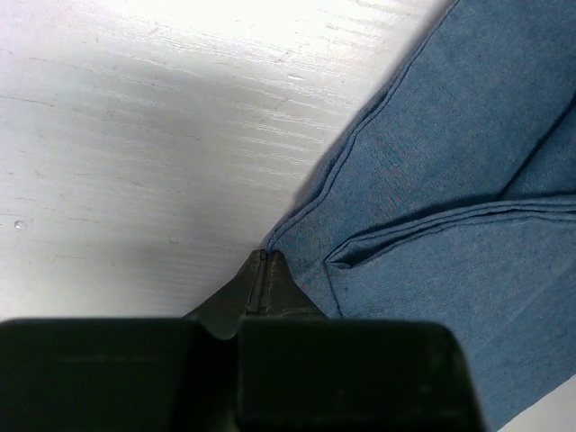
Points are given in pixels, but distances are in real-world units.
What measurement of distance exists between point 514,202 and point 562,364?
12.8cm

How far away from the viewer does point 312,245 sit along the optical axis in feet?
0.483

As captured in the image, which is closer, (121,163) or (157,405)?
(157,405)

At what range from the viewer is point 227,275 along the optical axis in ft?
0.496

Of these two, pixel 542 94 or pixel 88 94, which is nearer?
pixel 88 94

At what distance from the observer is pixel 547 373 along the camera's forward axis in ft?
0.685

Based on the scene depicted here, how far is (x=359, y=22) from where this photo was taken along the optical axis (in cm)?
11.7

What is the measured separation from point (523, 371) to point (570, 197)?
0.113 m

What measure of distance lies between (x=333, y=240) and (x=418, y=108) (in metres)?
0.061

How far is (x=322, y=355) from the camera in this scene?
3.3 cm

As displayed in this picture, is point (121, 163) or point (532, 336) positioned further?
point (532, 336)

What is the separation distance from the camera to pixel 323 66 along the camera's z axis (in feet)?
0.399

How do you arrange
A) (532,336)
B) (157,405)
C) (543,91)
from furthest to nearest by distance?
(532,336)
(543,91)
(157,405)

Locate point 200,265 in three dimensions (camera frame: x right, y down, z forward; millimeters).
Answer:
(-34, 19, 147)

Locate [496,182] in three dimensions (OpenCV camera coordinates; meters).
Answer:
(0.092, -0.016, 0.150)

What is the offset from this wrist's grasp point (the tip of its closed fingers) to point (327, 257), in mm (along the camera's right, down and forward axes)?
(25, 0, 1)

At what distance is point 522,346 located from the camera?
19.4cm

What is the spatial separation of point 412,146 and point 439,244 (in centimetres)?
4.8

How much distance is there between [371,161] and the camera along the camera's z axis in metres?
0.136

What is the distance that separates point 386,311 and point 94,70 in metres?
0.153

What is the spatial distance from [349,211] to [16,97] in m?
0.121

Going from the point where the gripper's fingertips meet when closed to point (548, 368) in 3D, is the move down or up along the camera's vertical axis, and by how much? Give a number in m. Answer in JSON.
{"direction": "down", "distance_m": 0.072}

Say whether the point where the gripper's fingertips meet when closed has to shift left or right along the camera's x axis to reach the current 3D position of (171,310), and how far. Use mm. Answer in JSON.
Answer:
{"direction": "left", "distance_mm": 43}

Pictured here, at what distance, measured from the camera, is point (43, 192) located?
124 millimetres

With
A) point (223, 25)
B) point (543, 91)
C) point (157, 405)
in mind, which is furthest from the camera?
point (543, 91)

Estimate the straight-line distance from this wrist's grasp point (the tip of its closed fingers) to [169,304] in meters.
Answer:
0.048

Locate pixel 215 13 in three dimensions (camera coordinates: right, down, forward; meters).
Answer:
(-0.021, -0.064, 0.110)
